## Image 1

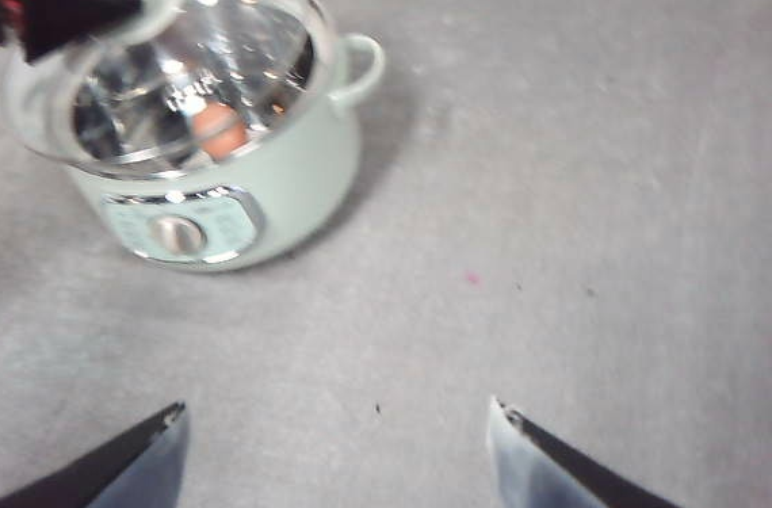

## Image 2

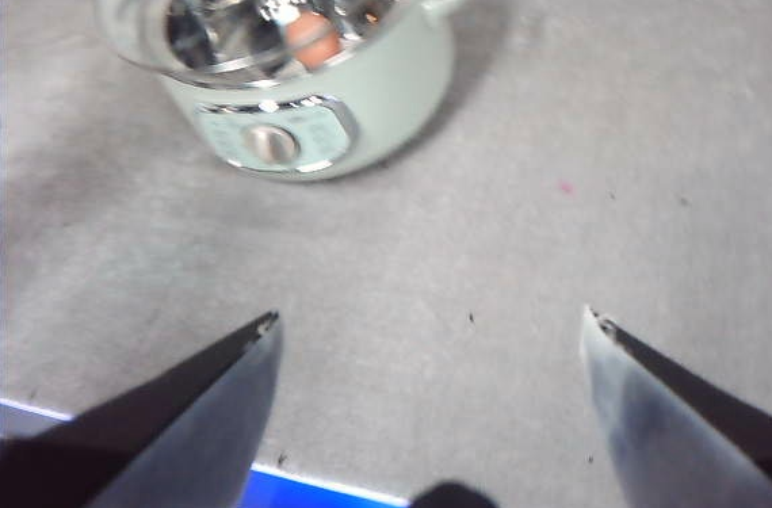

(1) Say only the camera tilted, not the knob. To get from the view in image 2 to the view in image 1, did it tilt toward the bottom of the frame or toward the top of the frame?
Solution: toward the top of the frame
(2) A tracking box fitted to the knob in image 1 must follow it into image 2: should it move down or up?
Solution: up
